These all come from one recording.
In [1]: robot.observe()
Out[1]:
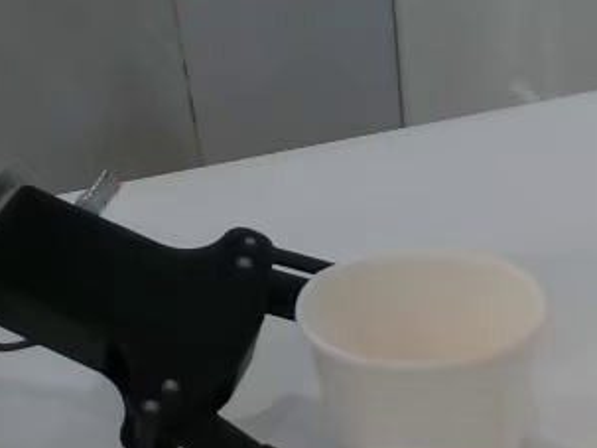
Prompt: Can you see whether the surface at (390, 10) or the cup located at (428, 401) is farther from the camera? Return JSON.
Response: {"value": "surface at (390, 10)"}

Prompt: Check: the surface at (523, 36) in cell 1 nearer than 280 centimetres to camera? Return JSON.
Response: {"value": true}

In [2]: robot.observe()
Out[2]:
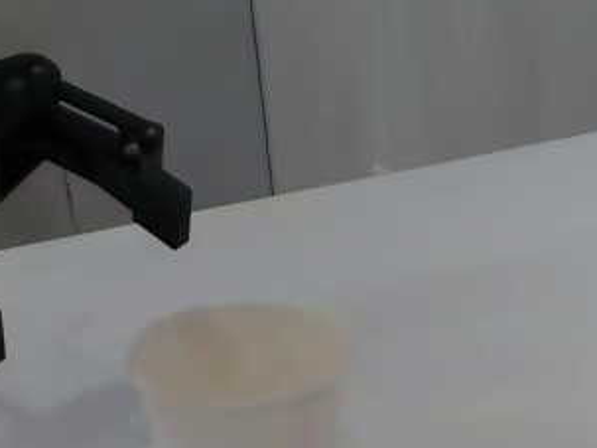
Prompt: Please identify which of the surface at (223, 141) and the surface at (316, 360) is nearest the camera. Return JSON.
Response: {"value": "surface at (316, 360)"}

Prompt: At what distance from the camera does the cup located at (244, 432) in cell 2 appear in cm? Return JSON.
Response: {"value_cm": 37.0}

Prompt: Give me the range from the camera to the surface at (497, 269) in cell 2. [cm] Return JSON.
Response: {"value_cm": 64.9}

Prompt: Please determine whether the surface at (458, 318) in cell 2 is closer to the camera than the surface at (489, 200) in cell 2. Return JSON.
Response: {"value": true}

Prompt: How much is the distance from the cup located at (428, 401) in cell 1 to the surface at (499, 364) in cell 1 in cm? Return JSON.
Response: {"value_cm": 2.3}

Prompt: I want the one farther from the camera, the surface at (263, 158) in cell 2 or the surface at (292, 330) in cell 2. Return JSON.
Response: {"value": "surface at (263, 158) in cell 2"}

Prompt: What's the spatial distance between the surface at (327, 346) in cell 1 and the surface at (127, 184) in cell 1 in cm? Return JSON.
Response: {"value_cm": 36.8}

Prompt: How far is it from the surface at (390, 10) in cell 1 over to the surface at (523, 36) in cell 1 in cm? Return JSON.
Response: {"value_cm": 35.7}

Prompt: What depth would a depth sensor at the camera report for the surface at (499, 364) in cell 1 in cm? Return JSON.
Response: {"value_cm": 34.1}

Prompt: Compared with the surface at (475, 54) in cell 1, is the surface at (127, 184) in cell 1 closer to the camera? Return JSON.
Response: {"value": true}

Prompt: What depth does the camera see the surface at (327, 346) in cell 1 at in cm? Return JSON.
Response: {"value_cm": 34.5}

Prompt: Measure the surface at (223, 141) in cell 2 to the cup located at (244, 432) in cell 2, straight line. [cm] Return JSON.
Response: {"value_cm": 147.3}

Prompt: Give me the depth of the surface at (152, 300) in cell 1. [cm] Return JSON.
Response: {"value_cm": 35.9}

